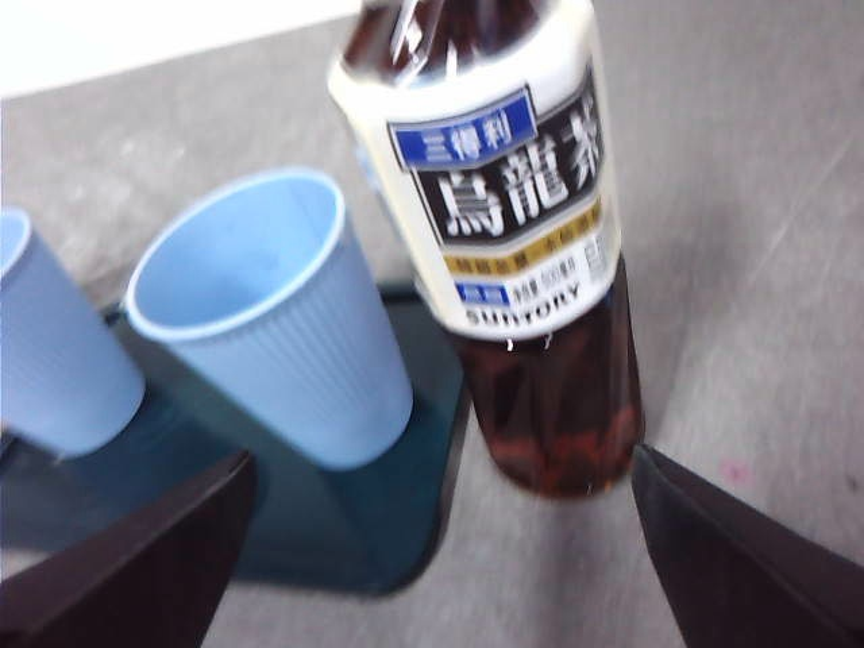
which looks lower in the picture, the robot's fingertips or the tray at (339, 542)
The tray at (339, 542).
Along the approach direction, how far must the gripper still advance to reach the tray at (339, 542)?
Approximately 9.3 cm.
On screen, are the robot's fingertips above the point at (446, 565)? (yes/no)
Yes.
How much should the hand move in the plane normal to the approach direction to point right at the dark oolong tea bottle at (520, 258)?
Right 2.0 cm; up 2.9 cm.
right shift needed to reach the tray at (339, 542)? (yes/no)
No.
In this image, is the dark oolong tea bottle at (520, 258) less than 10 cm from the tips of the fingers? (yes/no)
Yes.
